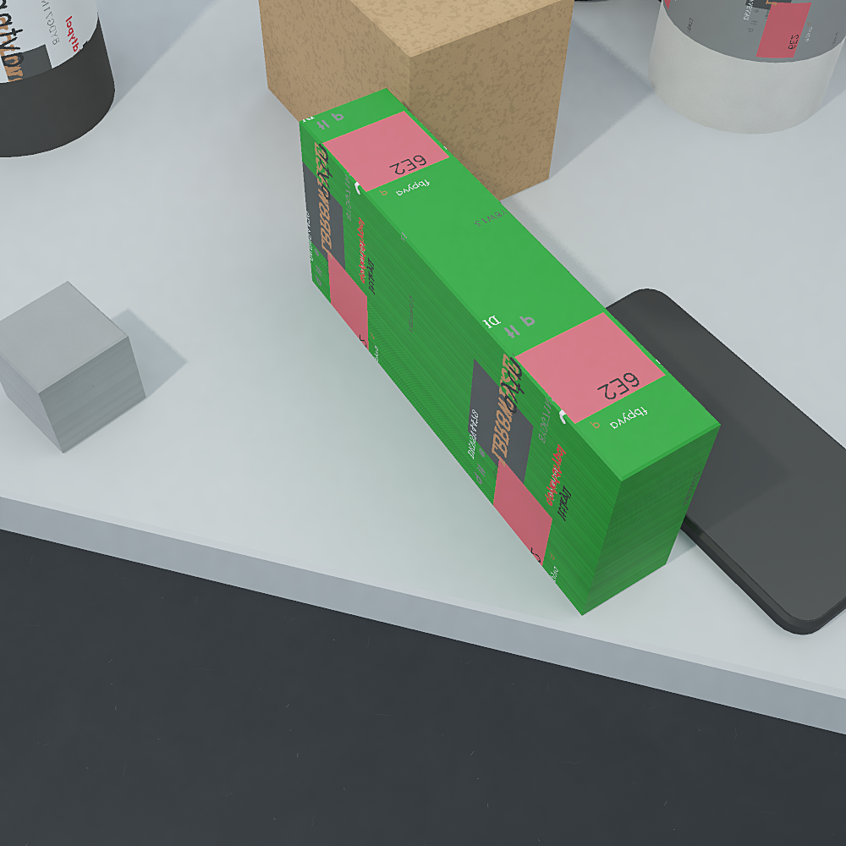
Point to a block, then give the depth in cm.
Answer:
(68, 365), 39.3 cm

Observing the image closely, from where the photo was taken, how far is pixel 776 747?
1.04 metres

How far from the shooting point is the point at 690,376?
0.43 m

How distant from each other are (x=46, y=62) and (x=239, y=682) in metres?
0.70

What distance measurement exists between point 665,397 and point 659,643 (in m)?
0.09

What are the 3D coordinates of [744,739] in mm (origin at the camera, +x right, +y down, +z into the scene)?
(299, 295, 1039)

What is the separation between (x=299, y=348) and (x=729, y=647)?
0.20 m

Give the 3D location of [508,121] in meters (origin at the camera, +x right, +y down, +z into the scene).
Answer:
(0.036, -0.126, 0.467)

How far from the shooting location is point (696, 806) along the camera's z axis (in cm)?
100.1

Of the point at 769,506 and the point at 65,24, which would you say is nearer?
the point at 769,506

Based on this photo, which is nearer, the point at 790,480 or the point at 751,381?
the point at 790,480

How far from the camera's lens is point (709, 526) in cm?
39.4

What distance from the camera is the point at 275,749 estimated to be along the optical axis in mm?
1024

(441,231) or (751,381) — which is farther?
(751,381)

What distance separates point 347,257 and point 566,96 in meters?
0.19

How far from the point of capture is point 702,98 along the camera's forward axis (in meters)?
0.53

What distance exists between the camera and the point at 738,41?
1.636 feet

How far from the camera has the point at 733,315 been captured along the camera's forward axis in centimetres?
46.5
